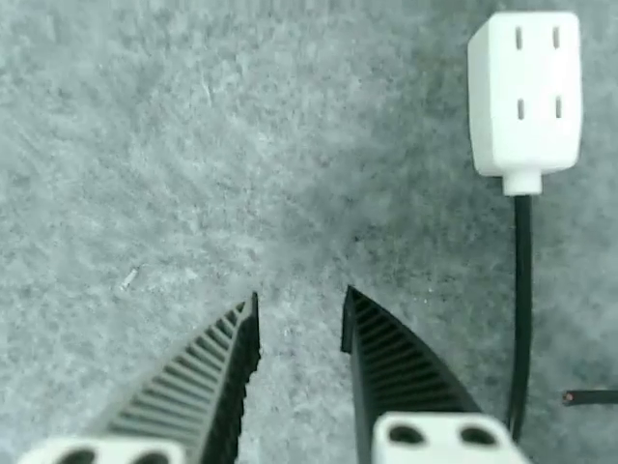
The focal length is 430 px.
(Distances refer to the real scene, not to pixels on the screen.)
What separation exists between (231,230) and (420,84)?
0.087m

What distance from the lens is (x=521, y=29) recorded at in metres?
0.136

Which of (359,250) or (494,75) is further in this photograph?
(359,250)

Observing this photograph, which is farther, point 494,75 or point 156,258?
point 156,258

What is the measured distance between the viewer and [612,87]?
6.16 inches

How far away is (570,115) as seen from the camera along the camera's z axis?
0.137 m

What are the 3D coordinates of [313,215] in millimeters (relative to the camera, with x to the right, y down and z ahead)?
(2, -6, 161)

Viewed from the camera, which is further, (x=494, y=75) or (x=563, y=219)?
(x=563, y=219)

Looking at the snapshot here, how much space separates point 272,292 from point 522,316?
92 mm

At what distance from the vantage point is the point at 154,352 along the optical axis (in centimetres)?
16.4

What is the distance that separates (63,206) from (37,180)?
0.53 inches

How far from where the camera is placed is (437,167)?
0.522ft

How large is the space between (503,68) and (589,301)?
0.298ft

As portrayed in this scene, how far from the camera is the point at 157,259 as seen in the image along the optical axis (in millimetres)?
162

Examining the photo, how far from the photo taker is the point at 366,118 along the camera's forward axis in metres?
0.158

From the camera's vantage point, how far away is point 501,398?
163mm

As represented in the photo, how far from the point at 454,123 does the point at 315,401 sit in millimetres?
115

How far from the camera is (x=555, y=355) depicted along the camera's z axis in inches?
6.38

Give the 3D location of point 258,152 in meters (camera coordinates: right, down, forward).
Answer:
(-0.018, -0.029, 0.160)

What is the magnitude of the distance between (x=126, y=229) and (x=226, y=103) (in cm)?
5.9

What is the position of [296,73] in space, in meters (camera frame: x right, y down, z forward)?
(-0.004, -0.057, 0.158)
